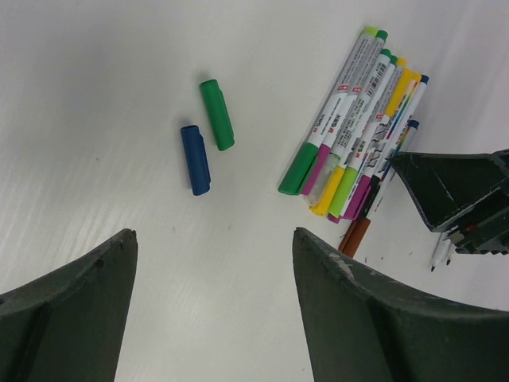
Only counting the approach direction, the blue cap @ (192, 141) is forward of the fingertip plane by 0.073 m.
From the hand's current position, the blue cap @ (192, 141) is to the left.
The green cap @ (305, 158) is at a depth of 0.252 m.
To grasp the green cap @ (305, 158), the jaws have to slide right.
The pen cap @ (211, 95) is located 0.093 m from the end effector's fingertips.
